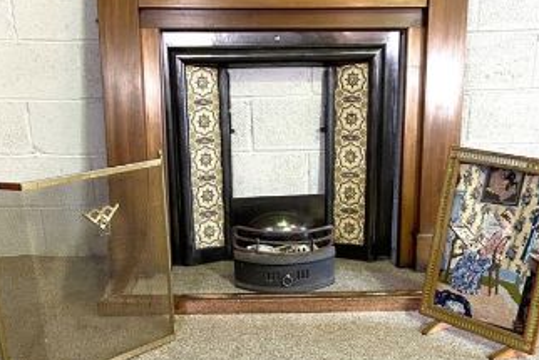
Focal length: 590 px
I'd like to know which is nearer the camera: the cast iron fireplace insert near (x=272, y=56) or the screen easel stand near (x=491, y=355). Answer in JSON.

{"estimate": "screen easel stand"}

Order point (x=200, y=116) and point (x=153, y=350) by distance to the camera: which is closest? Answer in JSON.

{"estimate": "point (x=153, y=350)"}

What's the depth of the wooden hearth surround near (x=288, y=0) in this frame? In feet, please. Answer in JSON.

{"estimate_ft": 7.5}

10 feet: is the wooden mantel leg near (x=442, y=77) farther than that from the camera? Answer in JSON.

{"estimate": false}

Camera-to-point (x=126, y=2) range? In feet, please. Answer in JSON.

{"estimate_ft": 7.4}

